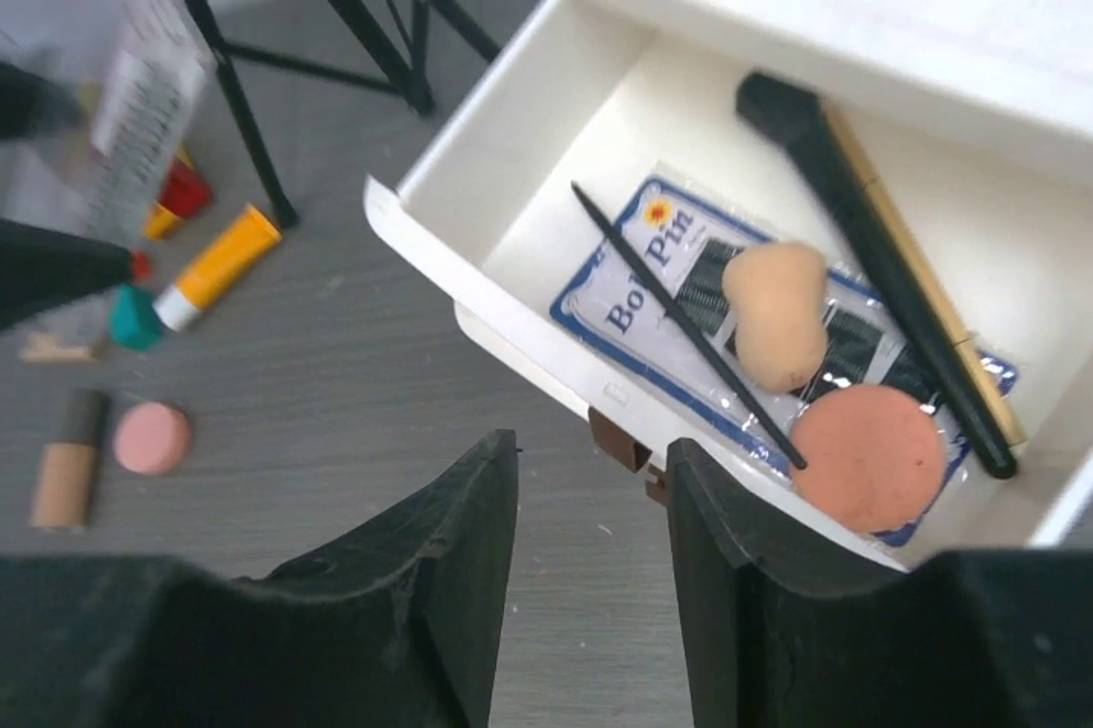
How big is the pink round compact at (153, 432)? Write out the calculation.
Physical span ≈ 5.6 cm
Endpoints: (140, 473), (163, 403)
Span in pixels = √((163 - 140)² + (473 - 403)²) = 74 px
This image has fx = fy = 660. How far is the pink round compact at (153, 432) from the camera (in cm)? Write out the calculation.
Distance from the camera = focal length · physical span / span in pixels = 660 · 5.6 / 74 = 49.9 cm
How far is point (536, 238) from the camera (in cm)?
30.2
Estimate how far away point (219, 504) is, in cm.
49.4
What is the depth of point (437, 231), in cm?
27.0
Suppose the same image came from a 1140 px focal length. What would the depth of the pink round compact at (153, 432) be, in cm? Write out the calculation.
Distance from the camera = focal length · physical span / span in pixels = 1140 · 5.6 / 74 = 86.3 cm
